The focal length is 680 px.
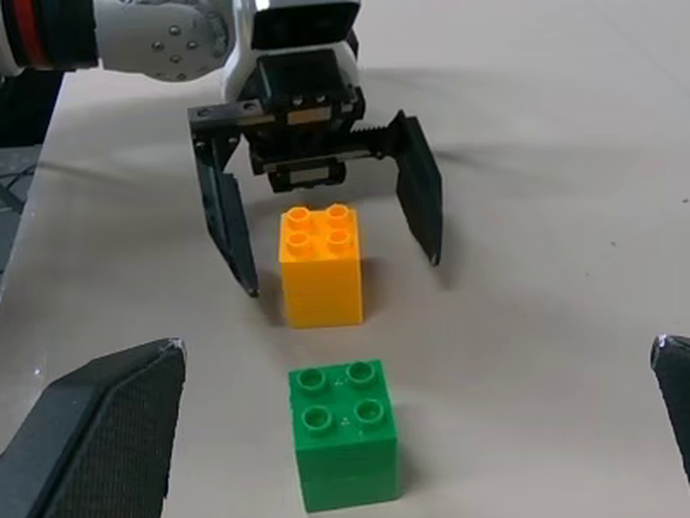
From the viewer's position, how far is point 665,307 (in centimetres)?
27.9

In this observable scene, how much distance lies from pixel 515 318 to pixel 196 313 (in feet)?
0.45

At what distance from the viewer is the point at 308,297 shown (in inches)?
10.87

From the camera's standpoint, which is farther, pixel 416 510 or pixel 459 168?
pixel 459 168

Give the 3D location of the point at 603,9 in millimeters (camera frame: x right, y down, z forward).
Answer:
(194, -188, 512)

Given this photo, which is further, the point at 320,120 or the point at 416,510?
the point at 320,120

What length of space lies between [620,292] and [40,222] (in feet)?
0.92

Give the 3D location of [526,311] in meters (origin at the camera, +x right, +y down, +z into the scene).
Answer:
(0.076, 0.022, 0.282)

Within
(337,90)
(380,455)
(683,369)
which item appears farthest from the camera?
(337,90)

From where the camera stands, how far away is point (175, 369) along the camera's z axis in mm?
95

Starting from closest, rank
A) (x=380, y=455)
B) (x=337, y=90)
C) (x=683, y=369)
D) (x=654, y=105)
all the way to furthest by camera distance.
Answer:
(x=683, y=369), (x=380, y=455), (x=337, y=90), (x=654, y=105)

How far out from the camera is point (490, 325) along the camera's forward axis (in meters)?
0.28

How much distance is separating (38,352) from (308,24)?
17.4cm

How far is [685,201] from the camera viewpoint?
0.33 meters

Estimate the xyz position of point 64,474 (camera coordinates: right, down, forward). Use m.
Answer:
(-0.027, 0.021, 0.064)

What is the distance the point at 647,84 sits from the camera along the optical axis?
425 millimetres

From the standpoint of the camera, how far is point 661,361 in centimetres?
9.8

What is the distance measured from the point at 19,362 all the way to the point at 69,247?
71 millimetres

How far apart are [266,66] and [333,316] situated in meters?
0.11

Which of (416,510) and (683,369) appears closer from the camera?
(683,369)

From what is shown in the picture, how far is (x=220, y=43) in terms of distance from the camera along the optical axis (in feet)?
1.08

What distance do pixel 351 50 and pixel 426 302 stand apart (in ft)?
0.37

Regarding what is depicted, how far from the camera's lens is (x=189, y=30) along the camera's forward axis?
323 mm
